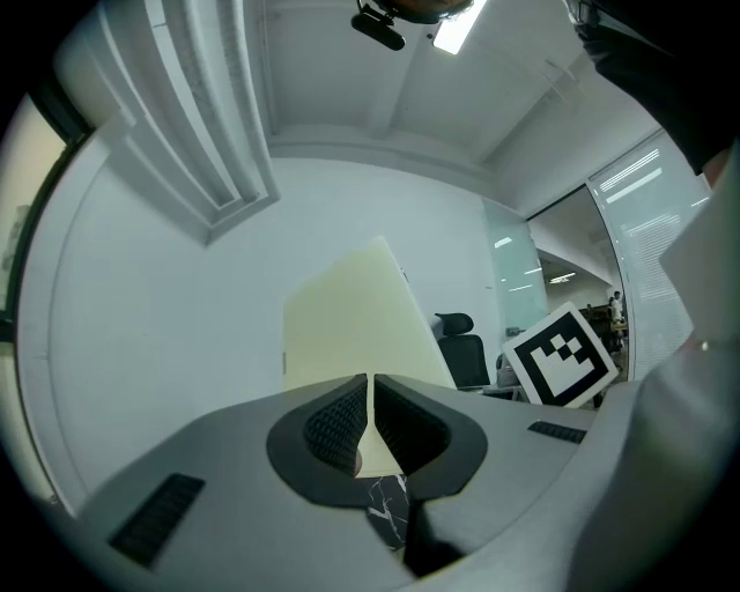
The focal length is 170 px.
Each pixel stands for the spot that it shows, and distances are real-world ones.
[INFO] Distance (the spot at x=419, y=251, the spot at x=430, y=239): 0.17 m.
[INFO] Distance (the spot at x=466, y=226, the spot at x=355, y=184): 1.13 m.
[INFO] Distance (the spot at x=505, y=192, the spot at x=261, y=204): 3.14 m.
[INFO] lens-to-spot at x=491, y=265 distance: 1.52 m.
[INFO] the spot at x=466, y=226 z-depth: 1.55 m.
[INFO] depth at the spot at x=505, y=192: 2.04 m.
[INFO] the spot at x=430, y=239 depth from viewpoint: 1.42 m.
